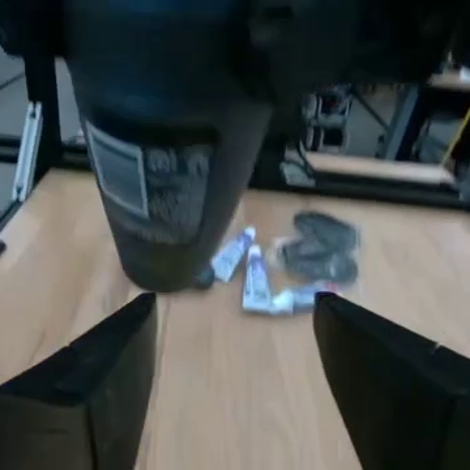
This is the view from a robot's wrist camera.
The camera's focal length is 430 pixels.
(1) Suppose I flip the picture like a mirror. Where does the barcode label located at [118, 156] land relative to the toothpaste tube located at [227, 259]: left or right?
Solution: Right.
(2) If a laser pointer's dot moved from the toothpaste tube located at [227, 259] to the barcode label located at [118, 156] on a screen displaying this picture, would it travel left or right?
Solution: Left.
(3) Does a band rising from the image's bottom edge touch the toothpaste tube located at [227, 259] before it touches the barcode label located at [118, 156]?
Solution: Yes.
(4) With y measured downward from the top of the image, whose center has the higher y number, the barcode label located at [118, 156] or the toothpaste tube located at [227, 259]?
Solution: The toothpaste tube.
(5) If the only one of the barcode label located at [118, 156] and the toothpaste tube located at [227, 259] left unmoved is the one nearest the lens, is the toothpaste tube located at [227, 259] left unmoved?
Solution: No.
